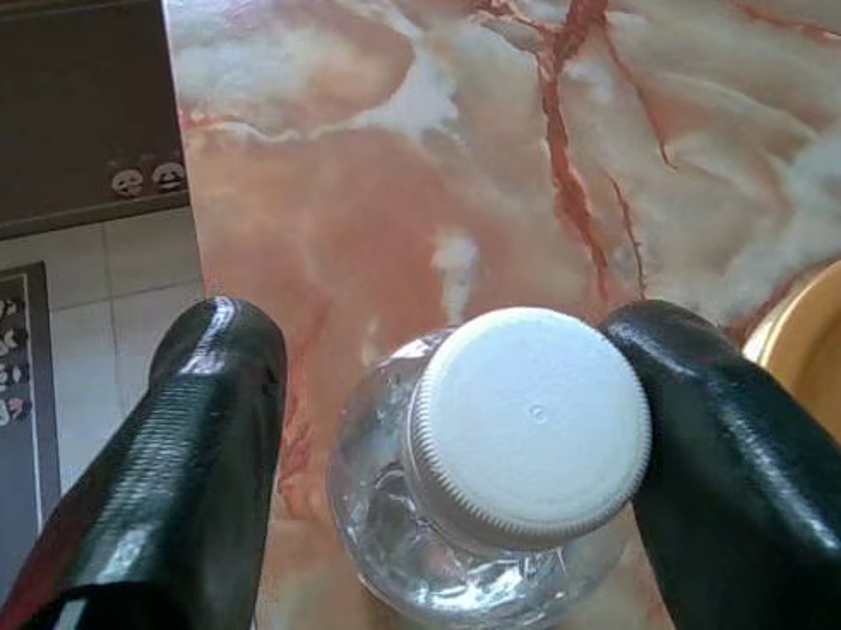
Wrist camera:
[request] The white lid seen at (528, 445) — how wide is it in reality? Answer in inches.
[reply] 1.1 inches
